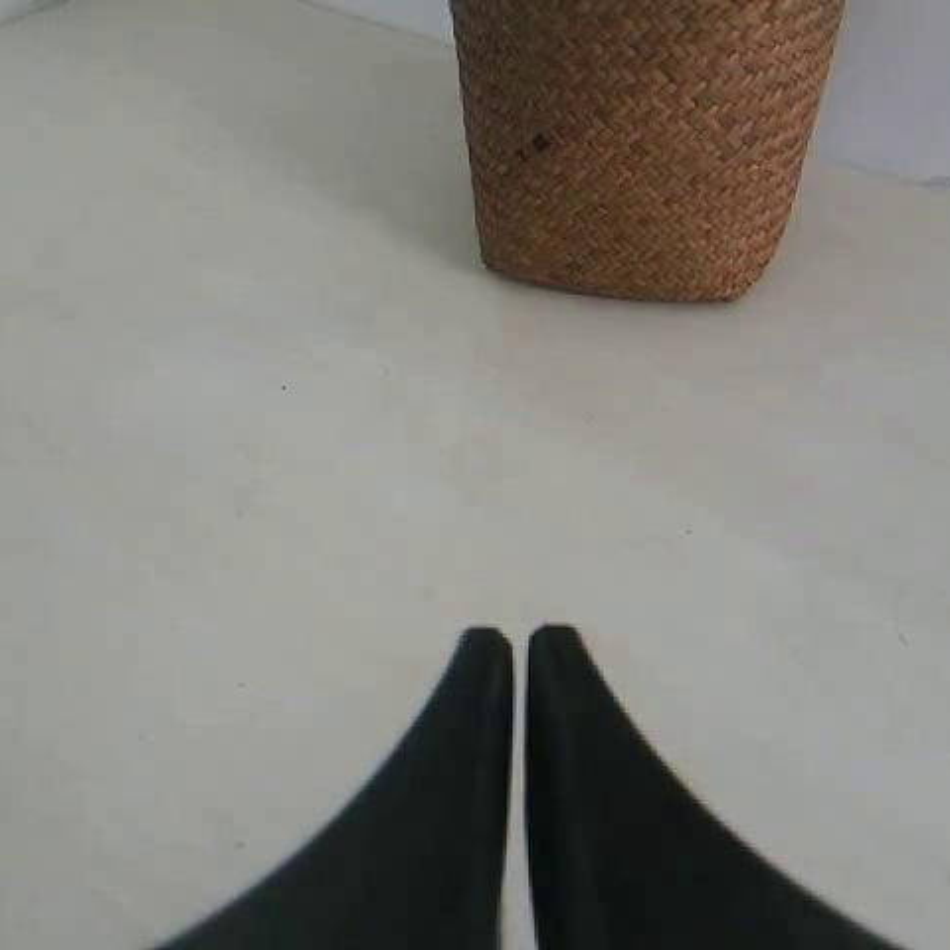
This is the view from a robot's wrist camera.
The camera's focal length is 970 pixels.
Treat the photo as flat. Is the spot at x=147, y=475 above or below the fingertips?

above

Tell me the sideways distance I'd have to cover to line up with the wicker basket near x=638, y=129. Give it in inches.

right: 2.3 inches

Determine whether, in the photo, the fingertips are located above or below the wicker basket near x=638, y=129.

below

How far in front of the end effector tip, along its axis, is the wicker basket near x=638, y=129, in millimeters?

approximately 414 millimeters

